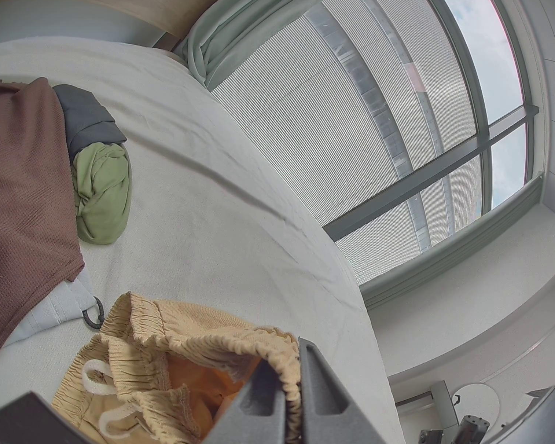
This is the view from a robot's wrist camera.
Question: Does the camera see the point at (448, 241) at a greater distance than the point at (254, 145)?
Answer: Yes.

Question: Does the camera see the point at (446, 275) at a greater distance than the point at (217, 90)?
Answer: Yes.

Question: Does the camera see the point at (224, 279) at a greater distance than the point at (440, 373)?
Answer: No.

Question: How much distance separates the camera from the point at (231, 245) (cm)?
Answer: That's 38.3 centimeters.

